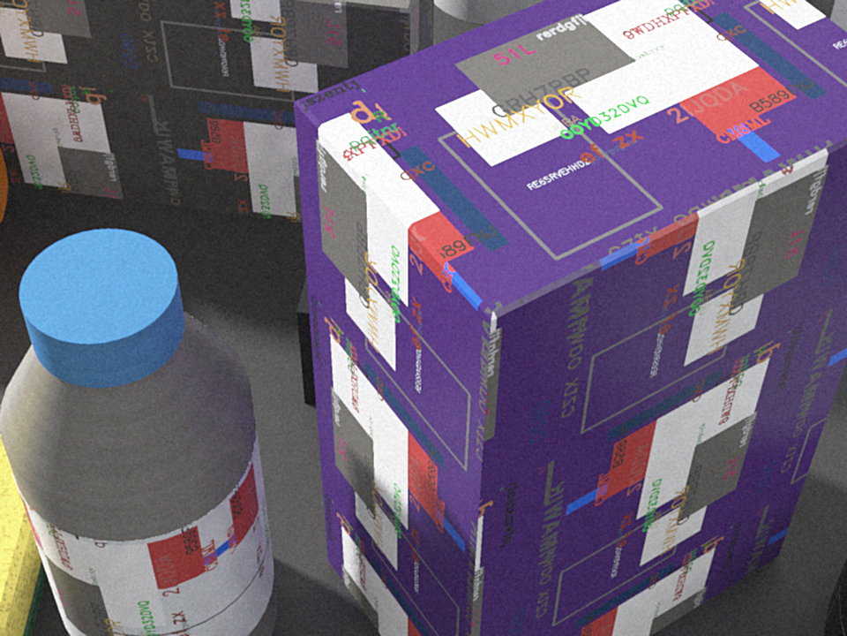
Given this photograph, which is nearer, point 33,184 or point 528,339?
point 528,339

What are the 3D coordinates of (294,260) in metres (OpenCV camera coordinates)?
(-0.040, -0.018, 0.455)

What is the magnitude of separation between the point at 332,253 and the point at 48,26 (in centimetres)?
18.1

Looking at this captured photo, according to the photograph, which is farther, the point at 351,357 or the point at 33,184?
the point at 33,184

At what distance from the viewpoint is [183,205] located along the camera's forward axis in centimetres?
46.9

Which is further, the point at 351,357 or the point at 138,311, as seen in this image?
the point at 351,357

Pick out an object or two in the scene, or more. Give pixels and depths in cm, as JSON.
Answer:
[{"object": "bottle", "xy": [137, 449], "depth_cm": 29.0}]

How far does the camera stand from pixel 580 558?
0.314 m

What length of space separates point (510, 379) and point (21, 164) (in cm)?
26.8

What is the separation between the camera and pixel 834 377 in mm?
327

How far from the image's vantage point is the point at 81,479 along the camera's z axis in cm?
29.2

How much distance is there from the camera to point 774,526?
1.209 feet

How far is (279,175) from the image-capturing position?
451 millimetres

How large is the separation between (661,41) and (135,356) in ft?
0.380

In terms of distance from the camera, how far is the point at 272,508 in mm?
395

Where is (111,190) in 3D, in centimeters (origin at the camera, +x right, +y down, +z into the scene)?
(-9.9, -4.1, 46.9)

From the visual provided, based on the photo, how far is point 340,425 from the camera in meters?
0.325

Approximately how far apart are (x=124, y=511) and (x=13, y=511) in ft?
0.268
